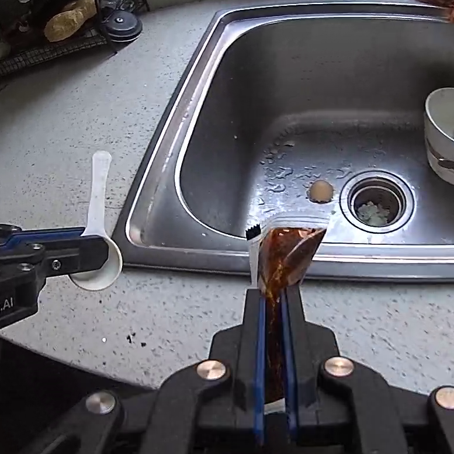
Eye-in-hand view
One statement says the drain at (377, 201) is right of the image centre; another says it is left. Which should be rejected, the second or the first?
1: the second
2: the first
1

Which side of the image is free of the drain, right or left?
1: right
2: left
2

